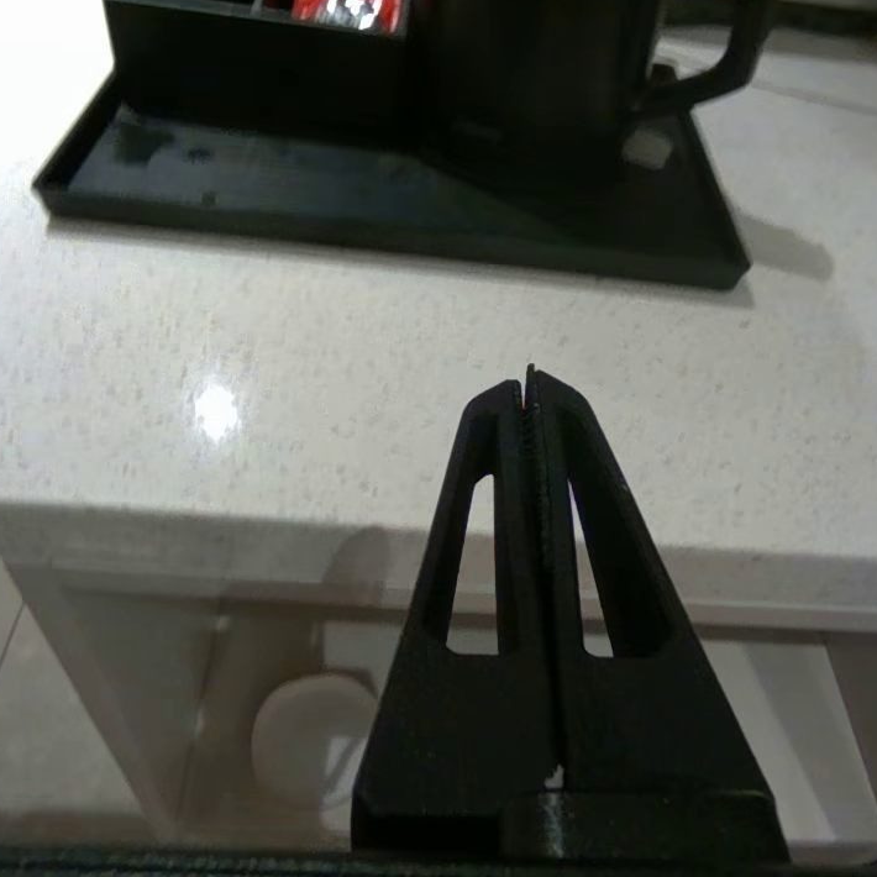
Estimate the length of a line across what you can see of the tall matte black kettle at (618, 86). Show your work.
Physical size: about 16.7 cm
Edges: (421, 86), (740, 86)
Size in pixels = 740 - 421 = 319 px
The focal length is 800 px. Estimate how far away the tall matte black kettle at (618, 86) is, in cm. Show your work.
Depth = focal length * physical size / size in pixels = 800 * 16.7 / 319 = 41.9 cm
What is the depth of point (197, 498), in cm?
28.0
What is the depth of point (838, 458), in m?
0.341
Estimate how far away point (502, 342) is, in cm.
35.6
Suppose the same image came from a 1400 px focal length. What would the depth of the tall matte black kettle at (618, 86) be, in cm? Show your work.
Depth = focal length * physical size / size in pixels = 1400 * 16.7 / 319 = 73.3 cm
